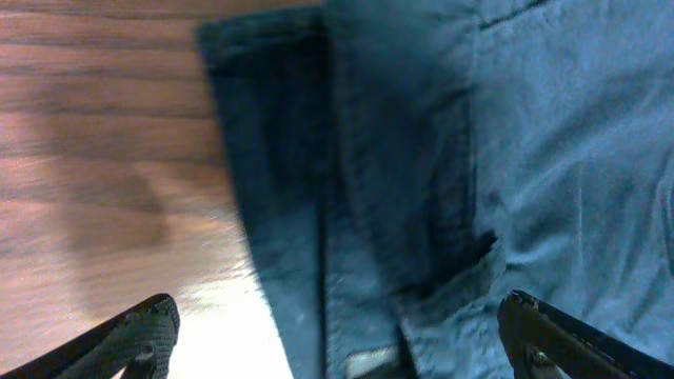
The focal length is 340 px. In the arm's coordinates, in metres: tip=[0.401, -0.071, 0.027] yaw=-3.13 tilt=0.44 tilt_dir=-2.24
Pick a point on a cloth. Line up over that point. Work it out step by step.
Cloth: at (440, 124)
Where the gripper would land: (309, 265)
Error right in the image: about 0.054 m
Error up in the image: about 0.054 m
Image right, in the arm's axes = (cos(yaw), sin(yaw)) = (cos(-3.13), sin(-3.13)) = (-1.000, -0.012)
Image up, in the arm's axes = (-sin(yaw), cos(yaw)) = (0.012, -1.000)
Move = error right * image right + error up * image up = 0.054 * (-1.000, -0.012) + 0.054 * (0.012, -1.000) = (-0.053, -0.055) m
Goal = tip + move = (0.401, -0.071) + (-0.053, -0.055) = (0.348, -0.126) m
Distance to move = sqrt((-0.053)^2 + (-0.055)^2) = 0.076 m
Already lined up (within 0.02 m)? 0.076 >= 0.02, so no
